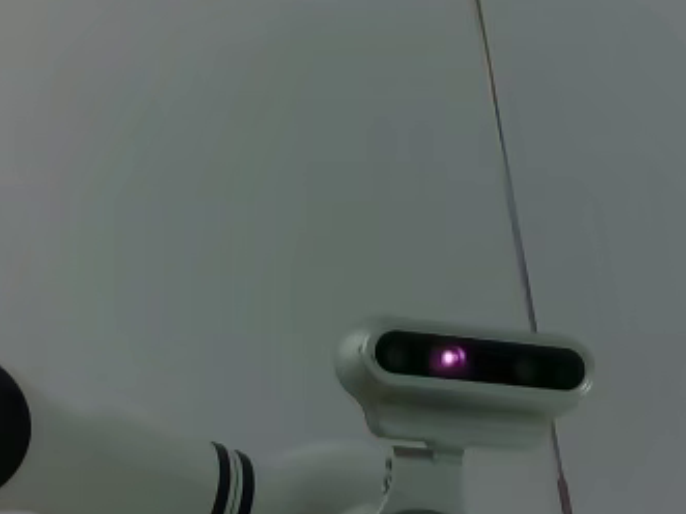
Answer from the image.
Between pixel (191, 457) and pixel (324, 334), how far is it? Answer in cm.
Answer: It comes to 22.1 cm.
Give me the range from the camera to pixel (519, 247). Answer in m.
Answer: I'd estimate 0.741 m.
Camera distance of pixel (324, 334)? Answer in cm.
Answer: It's roughly 74.0 cm from the lens.
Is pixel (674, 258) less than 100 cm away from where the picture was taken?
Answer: Yes
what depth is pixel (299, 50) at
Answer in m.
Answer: The camera is 0.748 m from pixel (299, 50).
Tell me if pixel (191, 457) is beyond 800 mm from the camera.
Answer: No
